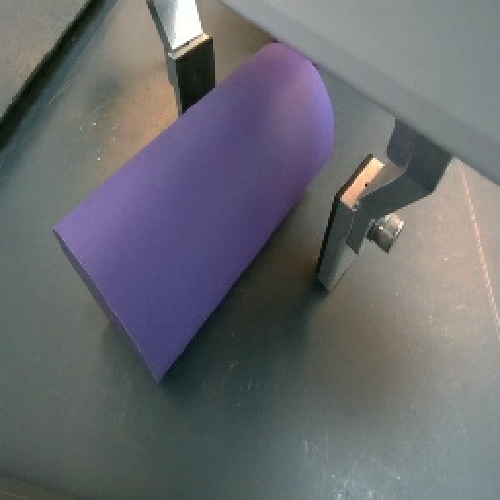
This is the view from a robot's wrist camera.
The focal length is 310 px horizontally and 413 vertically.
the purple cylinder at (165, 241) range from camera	0.10 m
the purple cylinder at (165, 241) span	0.12 m
